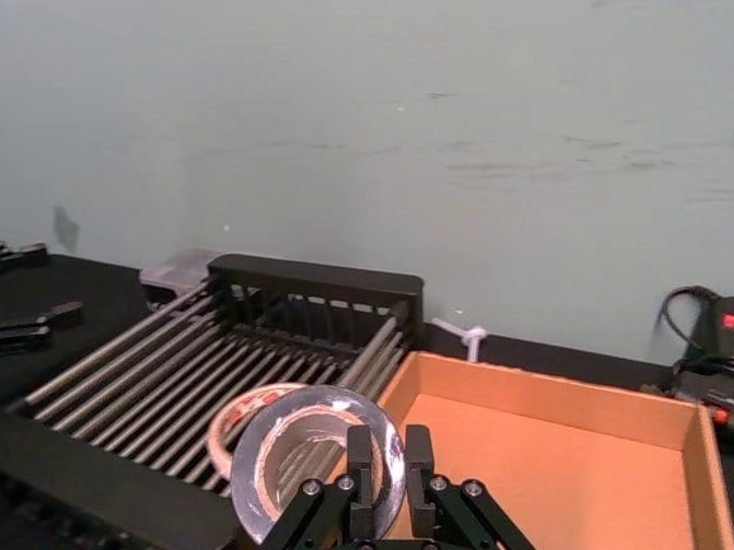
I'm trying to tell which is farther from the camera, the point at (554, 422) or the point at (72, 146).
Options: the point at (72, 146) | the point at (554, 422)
the point at (72, 146)

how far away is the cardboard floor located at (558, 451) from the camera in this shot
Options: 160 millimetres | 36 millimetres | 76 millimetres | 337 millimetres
337 millimetres

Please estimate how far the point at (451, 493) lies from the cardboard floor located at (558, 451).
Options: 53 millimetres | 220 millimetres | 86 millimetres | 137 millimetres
220 millimetres

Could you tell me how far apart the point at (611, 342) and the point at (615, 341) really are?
4 millimetres

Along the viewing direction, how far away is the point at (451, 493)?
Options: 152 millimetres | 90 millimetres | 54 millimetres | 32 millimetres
152 millimetres

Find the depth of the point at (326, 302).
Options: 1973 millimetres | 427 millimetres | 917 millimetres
427 millimetres

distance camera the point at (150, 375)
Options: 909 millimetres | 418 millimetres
418 millimetres

